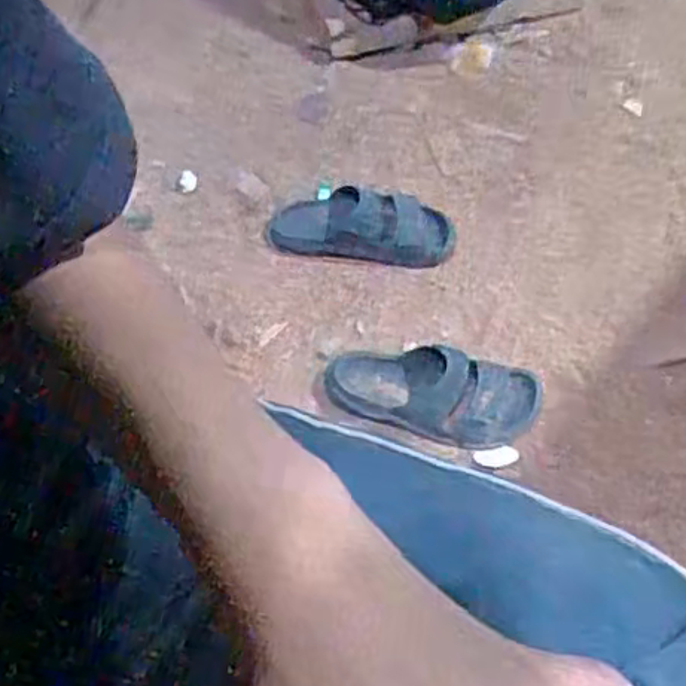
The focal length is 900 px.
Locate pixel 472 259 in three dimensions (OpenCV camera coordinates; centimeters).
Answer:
(18.8, -12.2, 130.8)

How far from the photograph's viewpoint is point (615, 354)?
3.941 ft

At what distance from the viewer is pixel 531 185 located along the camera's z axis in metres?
1.356

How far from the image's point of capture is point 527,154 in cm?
137.2

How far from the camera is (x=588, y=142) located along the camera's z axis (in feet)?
4.534

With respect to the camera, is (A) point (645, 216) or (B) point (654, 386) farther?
(A) point (645, 216)

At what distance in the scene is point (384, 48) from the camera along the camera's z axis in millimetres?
1486

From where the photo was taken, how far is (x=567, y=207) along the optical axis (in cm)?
134.2

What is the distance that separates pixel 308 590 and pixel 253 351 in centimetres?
101.7

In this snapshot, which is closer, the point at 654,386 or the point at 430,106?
the point at 654,386

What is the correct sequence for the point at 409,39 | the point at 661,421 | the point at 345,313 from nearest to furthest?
the point at 661,421 → the point at 345,313 → the point at 409,39

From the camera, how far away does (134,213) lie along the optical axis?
4.355 ft

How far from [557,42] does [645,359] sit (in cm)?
59.6

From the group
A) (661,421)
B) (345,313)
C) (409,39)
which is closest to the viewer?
(661,421)

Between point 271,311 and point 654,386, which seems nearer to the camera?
point 654,386

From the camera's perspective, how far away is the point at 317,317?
128.3 centimetres

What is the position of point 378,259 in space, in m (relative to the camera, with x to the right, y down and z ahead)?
(0.052, -0.122, 1.306)

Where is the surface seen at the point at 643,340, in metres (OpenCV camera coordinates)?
(0.402, -0.005, 1.206)

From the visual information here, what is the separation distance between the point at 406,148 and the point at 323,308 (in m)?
0.316

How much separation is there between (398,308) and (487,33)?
54.1 cm

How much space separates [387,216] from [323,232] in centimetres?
9.6

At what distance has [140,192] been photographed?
1328mm

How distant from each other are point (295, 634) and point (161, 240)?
3.652 ft
